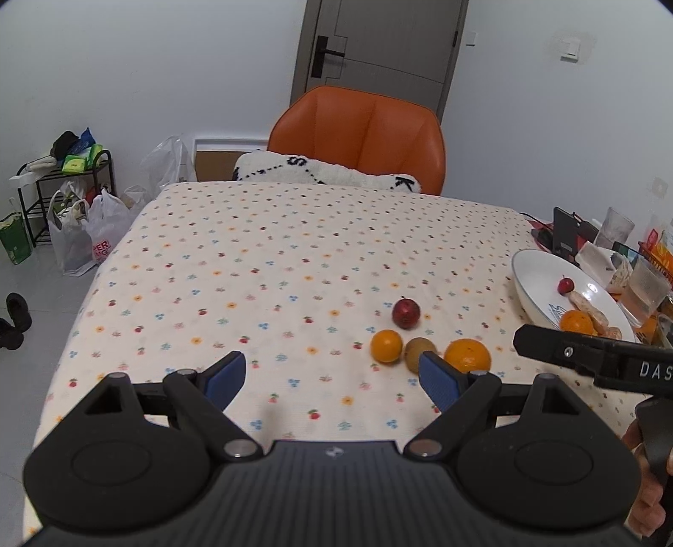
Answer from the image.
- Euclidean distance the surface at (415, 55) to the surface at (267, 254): 166.6 cm
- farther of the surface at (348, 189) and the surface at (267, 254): the surface at (348, 189)
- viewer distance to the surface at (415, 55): 139.1 cm
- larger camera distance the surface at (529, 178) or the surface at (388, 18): the surface at (388, 18)
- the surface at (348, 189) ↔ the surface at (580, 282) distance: 40.2 cm
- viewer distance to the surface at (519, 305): 32.9 cm
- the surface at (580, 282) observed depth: 35.5 cm
